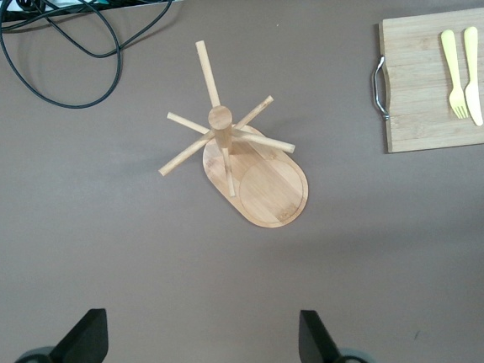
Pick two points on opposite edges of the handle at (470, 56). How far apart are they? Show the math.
Actual size: about 9.2 cm
Endpoints: (470, 27), (470, 81)
Size in the image = 81 - 27 = 54 px
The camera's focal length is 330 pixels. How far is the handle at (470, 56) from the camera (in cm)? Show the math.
Depth = focal length * actual size / size in the image = 330 * 9.2 / 54 = 56.2 cm
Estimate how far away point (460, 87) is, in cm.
58.4
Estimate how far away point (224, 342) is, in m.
0.640
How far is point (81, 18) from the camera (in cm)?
60.5
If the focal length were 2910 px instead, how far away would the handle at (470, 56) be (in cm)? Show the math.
Depth = focal length * actual size / size in the image = 2910 * 9.2 / 54 = 495.8 cm
